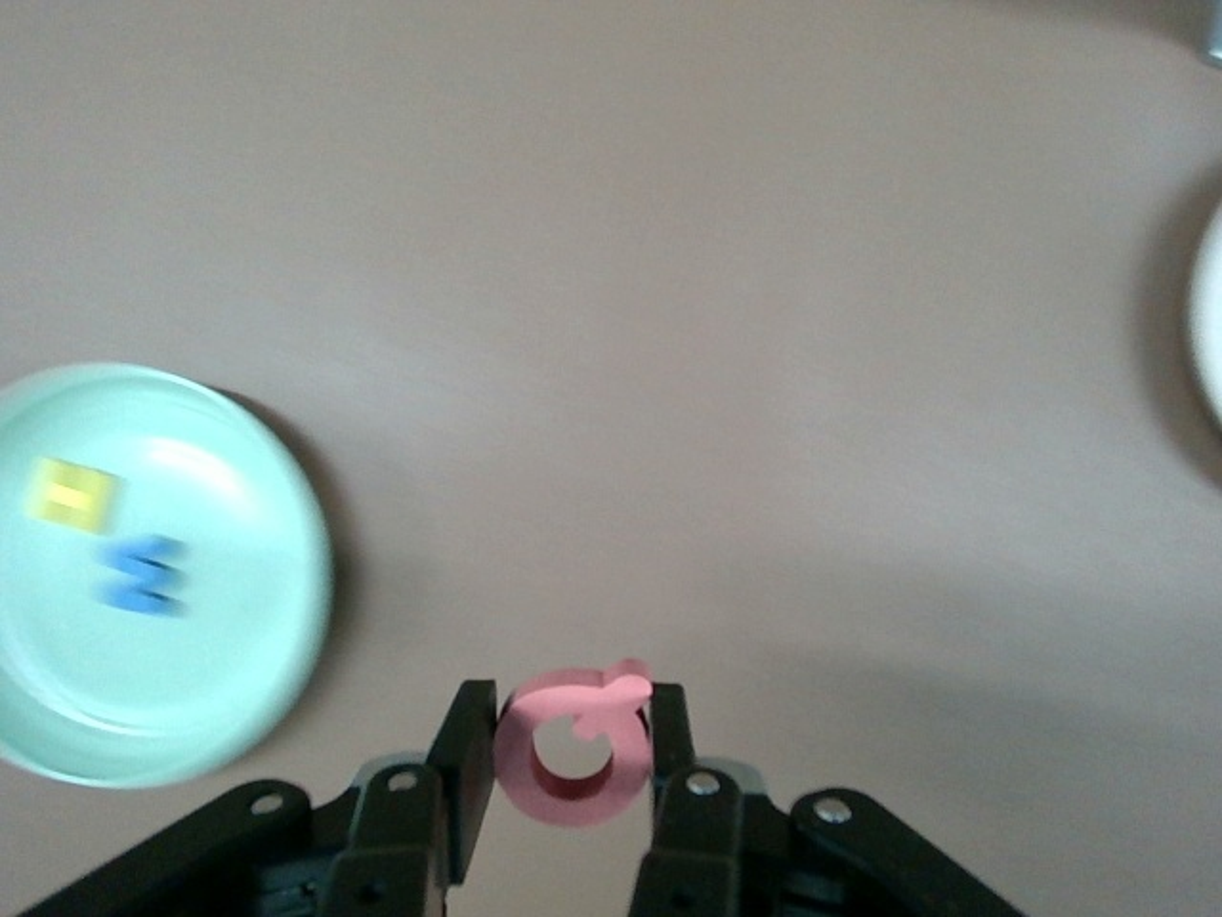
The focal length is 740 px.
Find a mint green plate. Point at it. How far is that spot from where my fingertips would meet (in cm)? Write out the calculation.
Where the fingertips would meet: at (570, 746), depth ≈ 16.4 cm
Mint green plate: at (167, 554), depth ≈ 36.9 cm
Forward = object depth - fingertip depth = 36.9 - 16.4 = 20.5 cm
Right of the fingertips ≈ -21.5 cm
Down from the fingertips ≈ -1.8 cm
Total distance = sqrt(forward^2 + right^2 + down^2) = sqrt(20.5^2 + (-21.5)^2 + (-1.8)^2) = 29.8 cm
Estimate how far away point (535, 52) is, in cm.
37.5
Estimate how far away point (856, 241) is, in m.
0.368
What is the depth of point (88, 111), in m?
0.381
